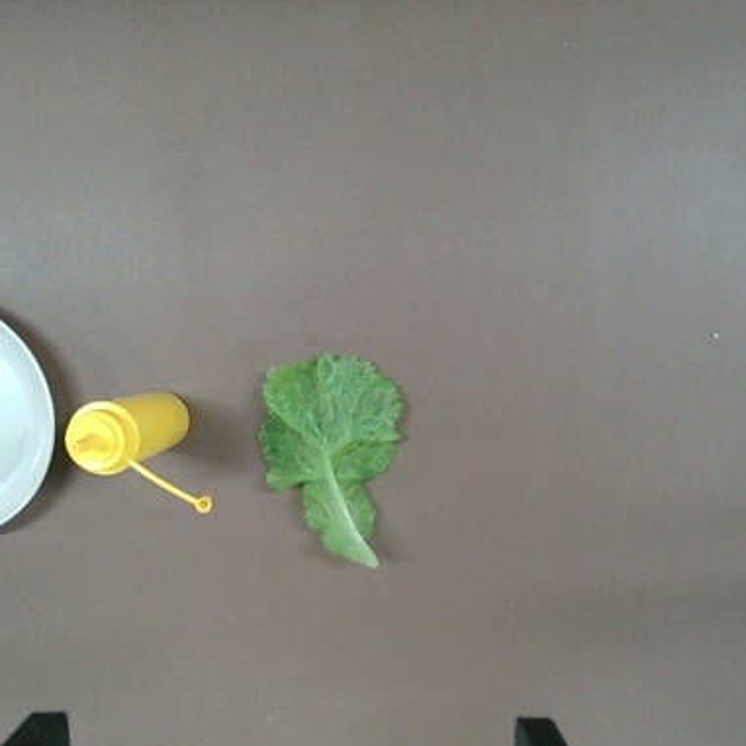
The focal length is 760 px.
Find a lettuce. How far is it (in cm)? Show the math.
Pixel: (335, 447)
Edges: (312, 529), (340, 357)
Apparent size = √((340 − 312)² + (529 − 357)²) = 174 px
True size ≈ 14.0 cm
Distance from the camera = focal length × true size ÷ apparent size = 760 × 14.0 ÷ 174 = 61.1 cm
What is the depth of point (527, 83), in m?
0.57
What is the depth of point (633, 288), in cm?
59.1
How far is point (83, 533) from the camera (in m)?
0.64
